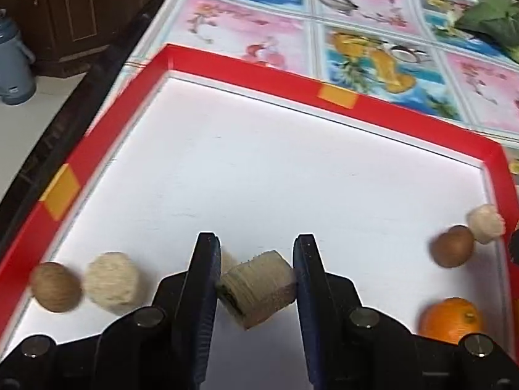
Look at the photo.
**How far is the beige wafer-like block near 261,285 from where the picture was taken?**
11.1 centimeters

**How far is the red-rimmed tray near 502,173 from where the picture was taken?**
22.5 centimeters

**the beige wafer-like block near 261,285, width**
2.4 centimeters

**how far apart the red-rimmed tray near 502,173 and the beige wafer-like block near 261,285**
20.6 centimeters

